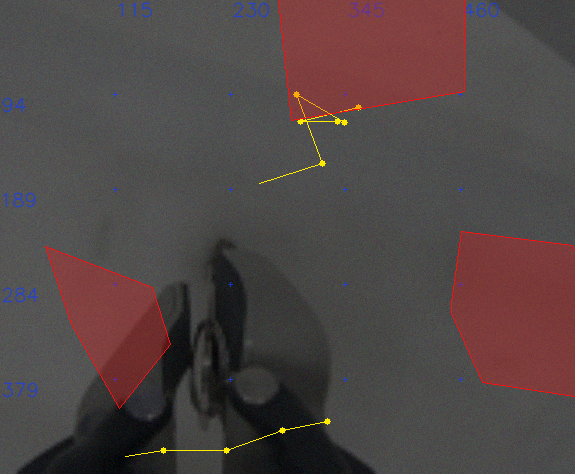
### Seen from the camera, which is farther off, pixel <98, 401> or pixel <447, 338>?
Pixel <447, 338>.

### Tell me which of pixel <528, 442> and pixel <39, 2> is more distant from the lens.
Pixel <528, 442>.

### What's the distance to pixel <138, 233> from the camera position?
About 15.6 centimeters.

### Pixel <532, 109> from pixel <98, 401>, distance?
About 15.8 centimeters.

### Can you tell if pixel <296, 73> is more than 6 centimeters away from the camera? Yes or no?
Yes.

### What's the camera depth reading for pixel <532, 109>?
About 15.6 centimeters.

